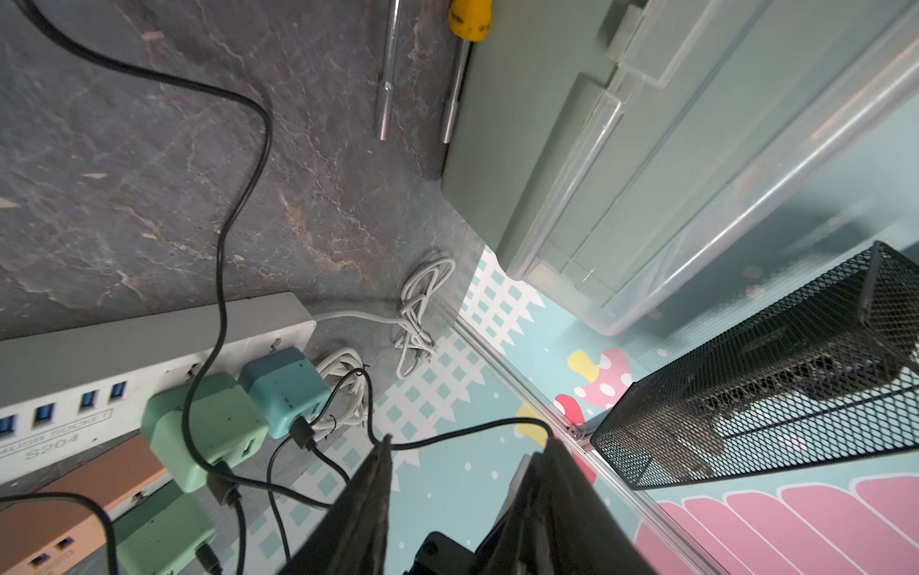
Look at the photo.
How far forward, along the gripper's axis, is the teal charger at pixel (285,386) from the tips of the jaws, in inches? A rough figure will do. 4in
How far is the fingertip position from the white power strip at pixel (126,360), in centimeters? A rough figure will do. 17cm
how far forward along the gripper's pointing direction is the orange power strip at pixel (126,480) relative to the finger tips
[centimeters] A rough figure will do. 7cm
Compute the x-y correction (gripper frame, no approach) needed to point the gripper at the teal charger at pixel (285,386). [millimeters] 119mm left, then 68mm down
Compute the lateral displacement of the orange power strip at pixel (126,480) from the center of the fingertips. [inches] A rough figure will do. 9in left
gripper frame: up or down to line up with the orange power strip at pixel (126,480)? down
